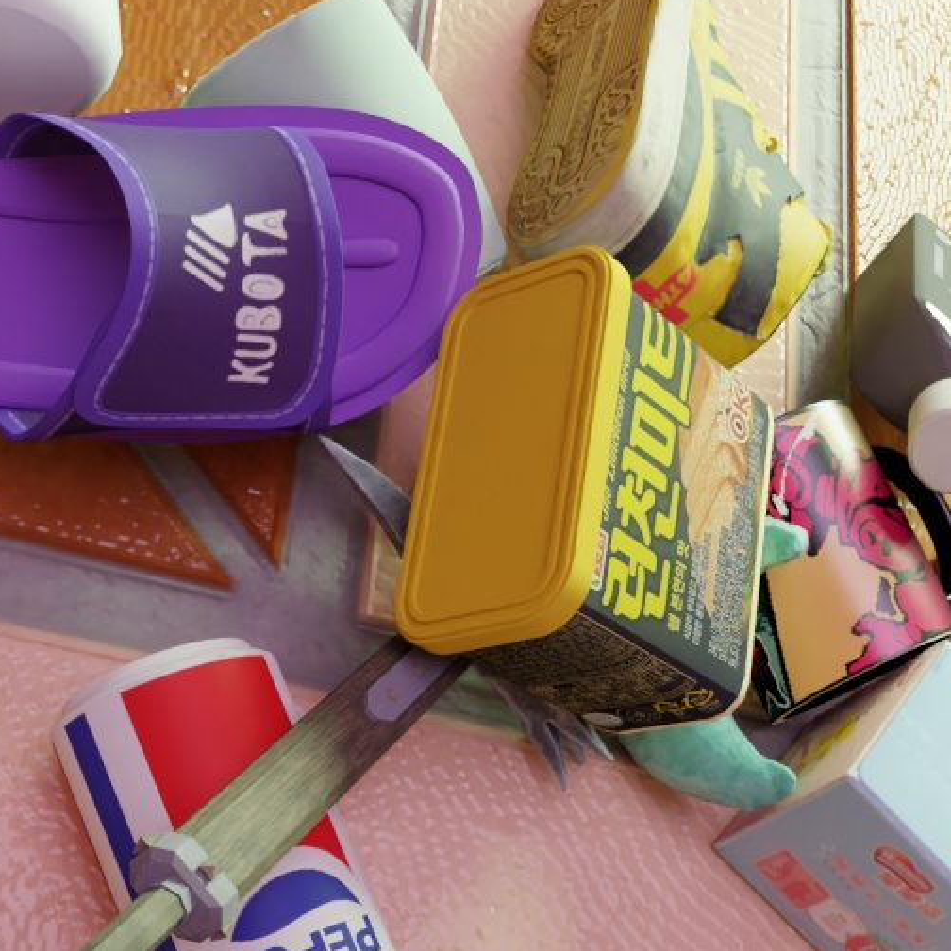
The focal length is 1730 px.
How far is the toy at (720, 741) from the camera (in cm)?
62.7
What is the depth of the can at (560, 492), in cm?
57.2
